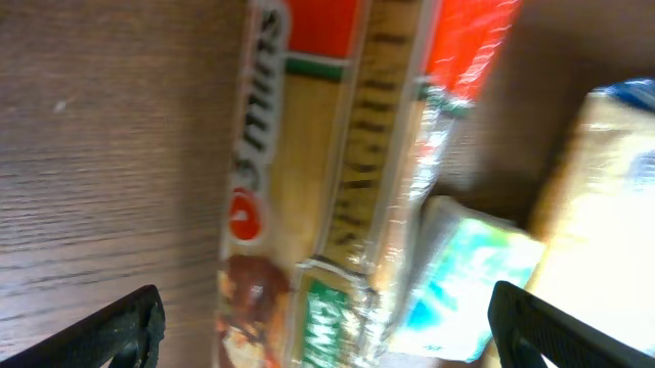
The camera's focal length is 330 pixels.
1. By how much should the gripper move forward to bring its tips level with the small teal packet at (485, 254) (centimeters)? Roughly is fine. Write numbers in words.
Five centimetres
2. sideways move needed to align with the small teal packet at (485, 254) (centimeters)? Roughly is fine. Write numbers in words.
Seven centimetres right
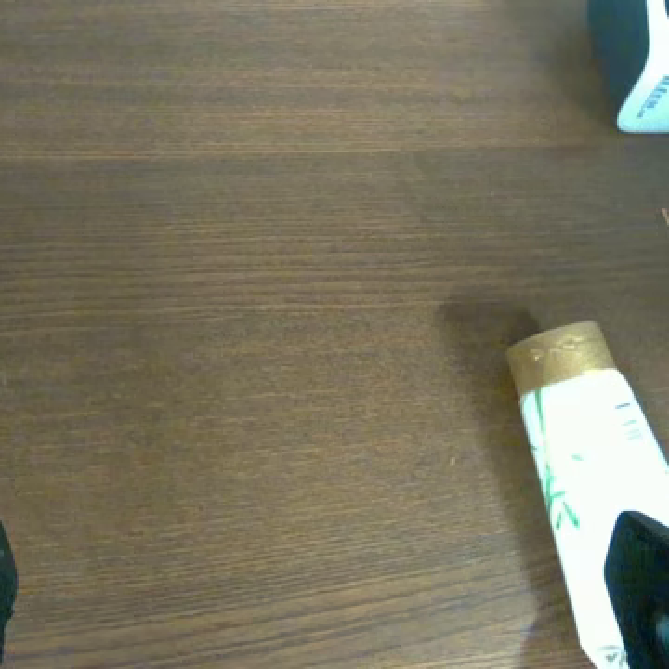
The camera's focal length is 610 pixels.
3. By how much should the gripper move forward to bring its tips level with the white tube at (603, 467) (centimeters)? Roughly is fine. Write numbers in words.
Fifteen centimetres
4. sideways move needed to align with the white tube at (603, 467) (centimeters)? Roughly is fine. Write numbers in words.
Thirteen centimetres right
